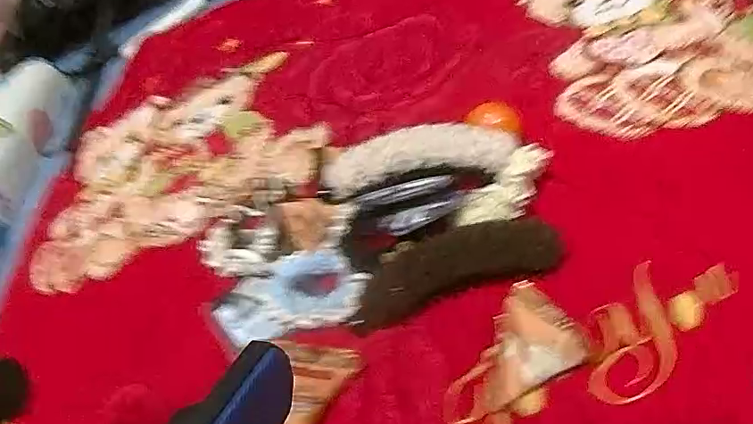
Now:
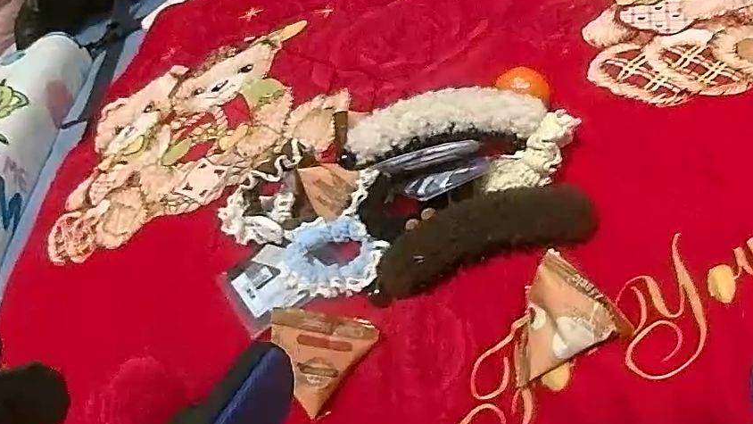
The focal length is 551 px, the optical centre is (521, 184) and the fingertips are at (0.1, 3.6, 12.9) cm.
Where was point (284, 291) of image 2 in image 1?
[266, 322]
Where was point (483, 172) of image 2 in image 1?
[456, 206]
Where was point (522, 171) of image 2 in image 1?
[493, 205]
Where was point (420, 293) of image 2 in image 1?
[398, 323]
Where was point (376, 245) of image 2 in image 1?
[354, 277]
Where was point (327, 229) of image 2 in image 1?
[307, 262]
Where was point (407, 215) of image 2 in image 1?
[384, 248]
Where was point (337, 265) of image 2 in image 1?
[317, 297]
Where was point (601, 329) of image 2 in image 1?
[569, 357]
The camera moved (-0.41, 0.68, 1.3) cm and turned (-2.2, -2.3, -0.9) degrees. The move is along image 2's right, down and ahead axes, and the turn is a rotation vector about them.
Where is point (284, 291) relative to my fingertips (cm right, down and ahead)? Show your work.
Match in image 1: (266, 322)
Lens distortion: too large to triangulate
Depth by eye ~ 30.0 cm
Right of the camera ~ -14.1 cm
Down from the camera ~ 6.3 cm
From the fingertips = (right, down, depth) - fingertips = (-14.1, 6.3, 30.0) - (0.1, 3.6, 12.9) = (-14.2, 2.7, 17.1) cm
Between the fingers? no
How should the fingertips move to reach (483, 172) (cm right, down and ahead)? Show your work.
Match in image 1: (456, 206)
Lens distortion: small
Without the rotation = (456, 206) rotated by (2.2, 2.3, 0.9) degrees = (478, 184)
Shift in y = 184 - 172 = 12 px
Pixels from centre = 184 - 184 = 0 px
Depth = (focal length * move down - pixels from centre * move ahead) / shift = (551 * 0.68 - 0 * 1.3) / 12 = (374.68 - 0) / 12 = 374.68 / 12 = 31.2 cm
Right of the camera = (x - centre x) * depth / focal length = (483 - 521) * 31.2 / 551 = -2.2 cm
Down from the camera = (y - centre y) * depth / focal length = (172 - 184) * 31.2 / 551 = -0.7 cm
From the fingertips = (right, down, depth) - fingertips = (-2.2, -0.7, 31.2) - (0.1, 3.6, 12.9) = (-2.3, -4.3, 18.3) cm
Between the fingers? no
